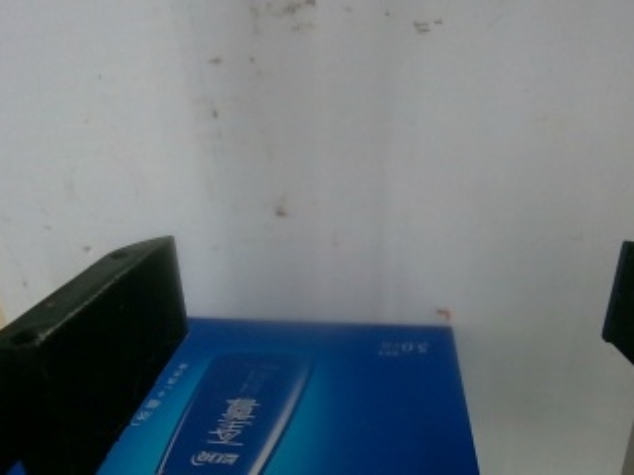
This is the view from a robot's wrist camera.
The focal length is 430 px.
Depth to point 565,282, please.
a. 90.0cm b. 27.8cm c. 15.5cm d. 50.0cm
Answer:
b. 27.8cm
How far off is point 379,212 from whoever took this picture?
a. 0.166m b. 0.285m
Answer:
b. 0.285m
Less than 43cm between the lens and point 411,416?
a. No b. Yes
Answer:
b. Yes
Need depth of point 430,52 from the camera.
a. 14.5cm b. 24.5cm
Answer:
b. 24.5cm
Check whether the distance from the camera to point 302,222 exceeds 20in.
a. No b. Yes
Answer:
a. No
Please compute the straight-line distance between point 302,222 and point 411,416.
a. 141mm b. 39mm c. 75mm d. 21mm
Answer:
a. 141mm
